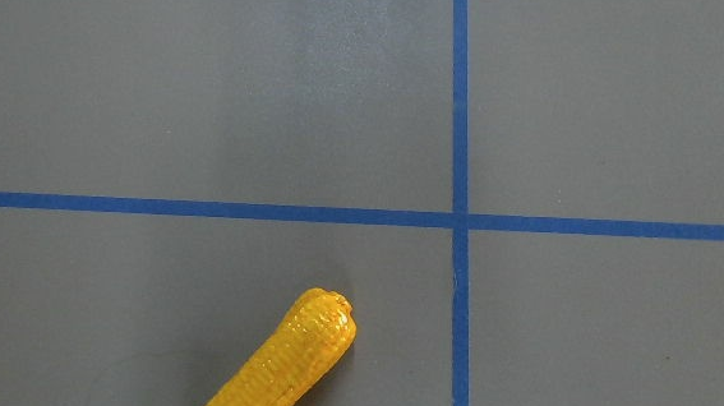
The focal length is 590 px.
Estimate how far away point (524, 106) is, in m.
0.40
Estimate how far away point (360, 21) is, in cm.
41.7
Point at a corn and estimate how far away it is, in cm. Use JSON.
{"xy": [271, 382], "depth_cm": 32.6}
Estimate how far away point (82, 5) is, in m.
0.43
